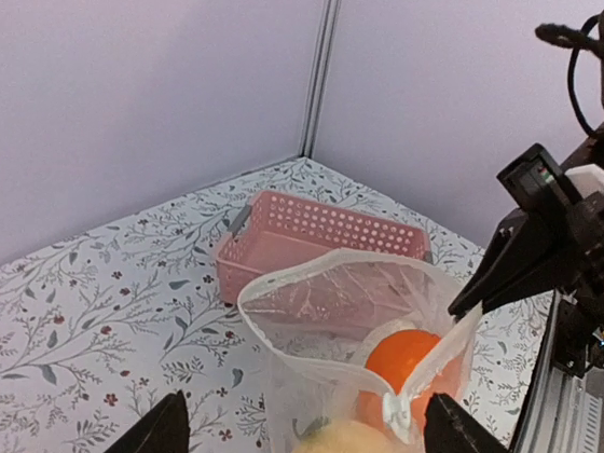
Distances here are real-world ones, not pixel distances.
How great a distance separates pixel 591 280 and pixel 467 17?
2.248 feet

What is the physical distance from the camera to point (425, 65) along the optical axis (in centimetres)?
74.2

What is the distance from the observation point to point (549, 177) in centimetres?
16.8

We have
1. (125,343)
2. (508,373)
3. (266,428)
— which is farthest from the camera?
(508,373)

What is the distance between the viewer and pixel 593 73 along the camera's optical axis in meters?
0.51

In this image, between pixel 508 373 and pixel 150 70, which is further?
pixel 150 70

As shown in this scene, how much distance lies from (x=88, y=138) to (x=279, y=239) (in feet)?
1.22

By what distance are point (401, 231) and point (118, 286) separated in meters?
0.46

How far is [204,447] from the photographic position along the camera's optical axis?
1.062 feet

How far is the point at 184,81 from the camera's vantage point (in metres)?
0.62

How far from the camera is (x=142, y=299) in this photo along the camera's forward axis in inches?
18.79

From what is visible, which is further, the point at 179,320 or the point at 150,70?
the point at 150,70

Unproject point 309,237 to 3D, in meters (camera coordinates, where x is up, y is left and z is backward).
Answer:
(-0.020, -0.012, -0.644)

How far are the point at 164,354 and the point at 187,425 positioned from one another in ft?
1.17

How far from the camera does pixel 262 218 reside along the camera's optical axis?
24.93 inches

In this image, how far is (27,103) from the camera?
41.0 centimetres

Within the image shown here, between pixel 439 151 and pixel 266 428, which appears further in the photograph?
pixel 439 151

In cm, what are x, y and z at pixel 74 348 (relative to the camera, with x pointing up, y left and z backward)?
(-15.3, 28.5, -38.4)

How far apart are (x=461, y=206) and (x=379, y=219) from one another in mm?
326

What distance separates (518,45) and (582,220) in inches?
27.41

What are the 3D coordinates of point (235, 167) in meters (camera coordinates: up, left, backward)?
(0.137, 0.154, -0.840)

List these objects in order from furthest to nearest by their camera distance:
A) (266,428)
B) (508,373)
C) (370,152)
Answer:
1. (370,152)
2. (508,373)
3. (266,428)

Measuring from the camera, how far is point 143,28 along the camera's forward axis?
503mm
